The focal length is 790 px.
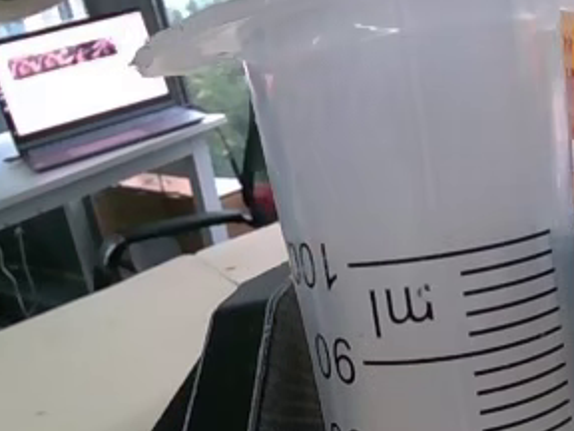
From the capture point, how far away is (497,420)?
0.257ft

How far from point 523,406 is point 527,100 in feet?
0.10

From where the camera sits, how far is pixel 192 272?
1.997ft

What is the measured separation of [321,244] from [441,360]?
1.7 centimetres

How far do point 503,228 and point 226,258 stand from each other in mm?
556

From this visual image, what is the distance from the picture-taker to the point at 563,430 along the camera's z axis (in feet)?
0.27

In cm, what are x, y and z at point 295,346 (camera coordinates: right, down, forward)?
(0.1, 1.4, 8.5)

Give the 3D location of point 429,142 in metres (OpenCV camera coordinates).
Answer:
(0.014, -0.007, 0.076)

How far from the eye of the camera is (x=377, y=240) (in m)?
0.08

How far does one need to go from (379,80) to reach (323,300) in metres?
0.02

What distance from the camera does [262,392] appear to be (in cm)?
7.1

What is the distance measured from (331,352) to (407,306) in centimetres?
1.0

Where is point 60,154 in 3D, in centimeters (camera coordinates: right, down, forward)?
(-33.1, -9.0, 121.4)

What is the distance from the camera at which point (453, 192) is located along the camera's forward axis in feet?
0.25

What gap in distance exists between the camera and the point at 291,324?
8.6cm

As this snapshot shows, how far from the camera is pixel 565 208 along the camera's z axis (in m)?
0.08

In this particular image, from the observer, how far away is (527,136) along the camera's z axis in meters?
0.08

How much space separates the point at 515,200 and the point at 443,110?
0.45 inches
